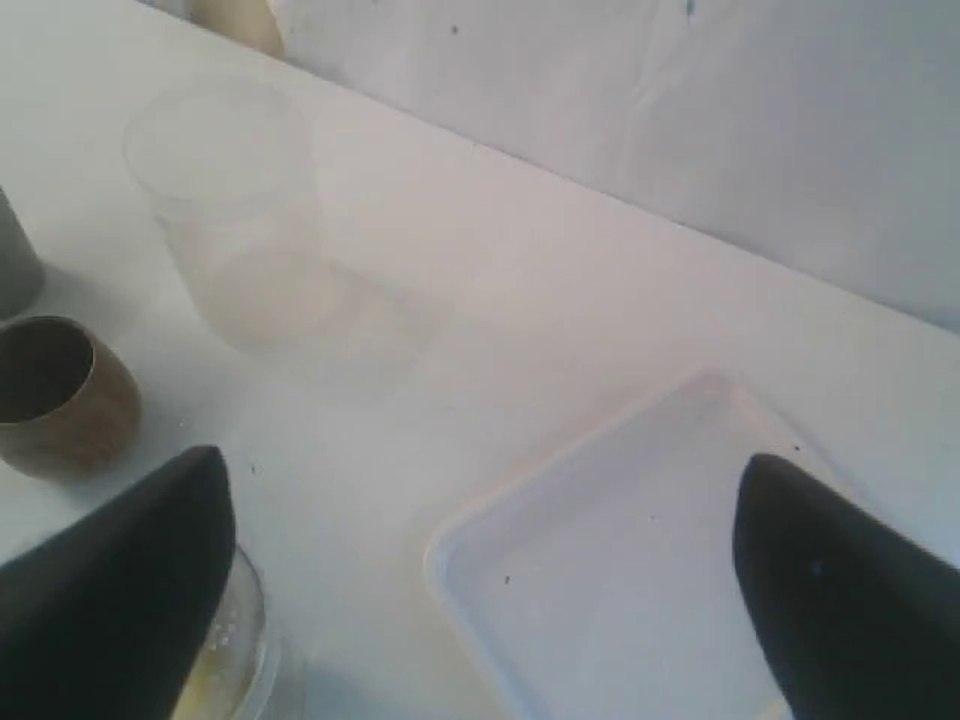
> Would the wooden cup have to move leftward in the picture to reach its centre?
No
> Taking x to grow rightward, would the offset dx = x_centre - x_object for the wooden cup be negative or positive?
Positive
